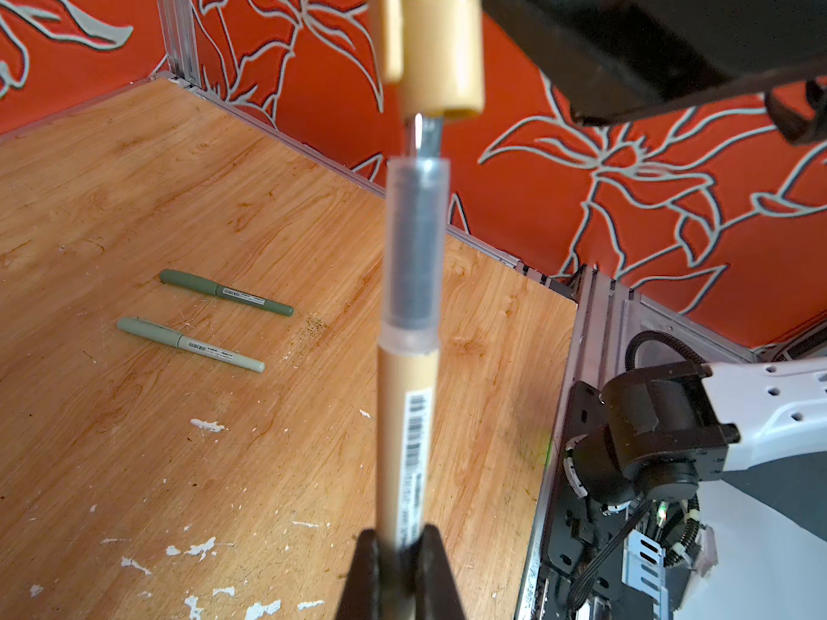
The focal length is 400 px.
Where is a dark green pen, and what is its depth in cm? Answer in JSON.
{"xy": [178, 279], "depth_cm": 41.5}
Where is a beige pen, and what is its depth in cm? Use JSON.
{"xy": [424, 12], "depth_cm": 5.5}
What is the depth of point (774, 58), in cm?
6.7
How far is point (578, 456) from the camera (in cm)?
37.9
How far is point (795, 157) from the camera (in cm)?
43.0
